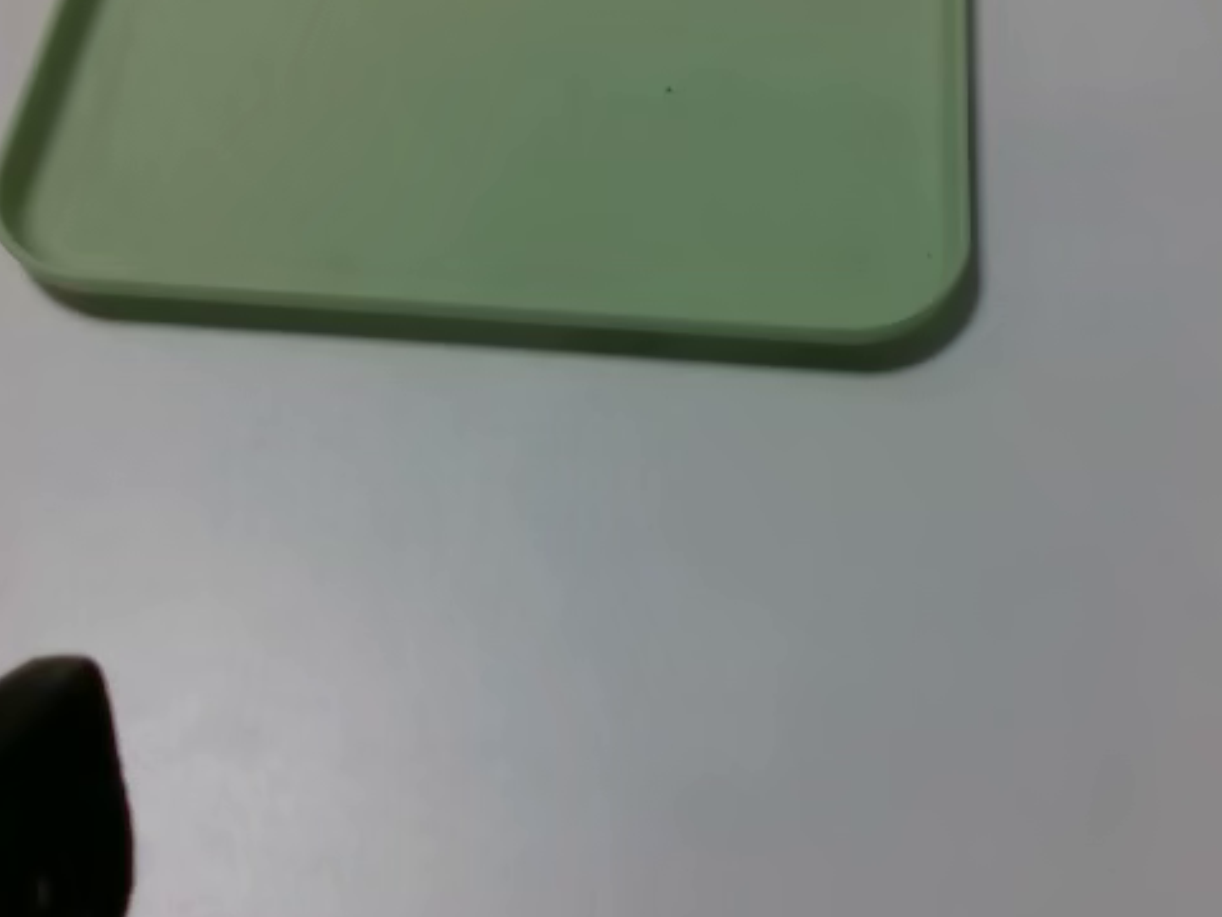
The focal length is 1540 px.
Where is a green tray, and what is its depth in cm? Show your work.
Location: (517, 46)
Endpoints: (44, 58), (966, 58)
Apparent size = 966 − 44 = 922 px
Physical size ≈ 27.4 cm
Depth = focal length × physical size / apparent size = 1540 × 27.4 / 922 = 45.8 cm
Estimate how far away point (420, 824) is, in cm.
35.3
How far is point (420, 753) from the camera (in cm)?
36.1
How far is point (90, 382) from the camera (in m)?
0.41
